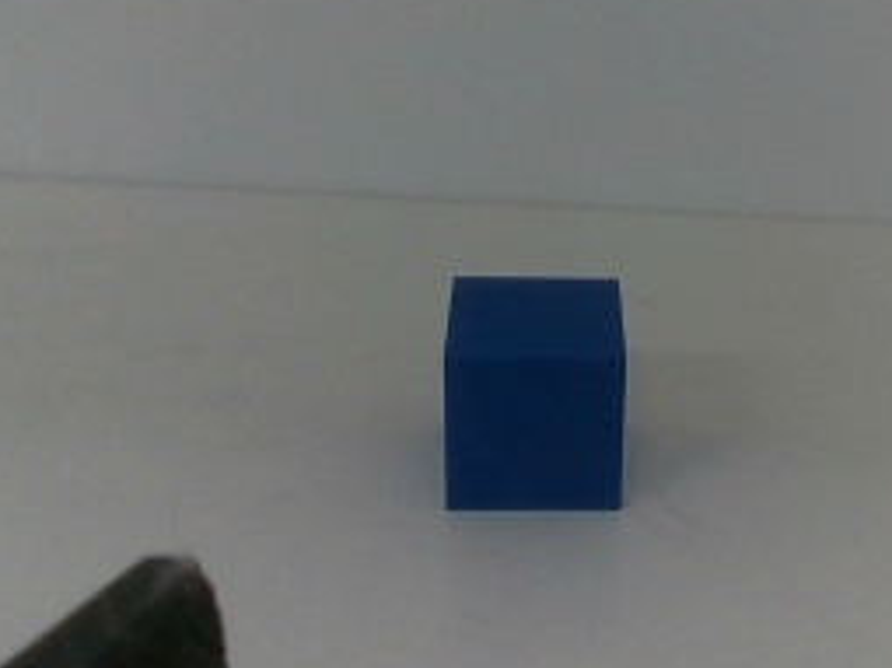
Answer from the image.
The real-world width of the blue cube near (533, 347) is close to 5 cm.
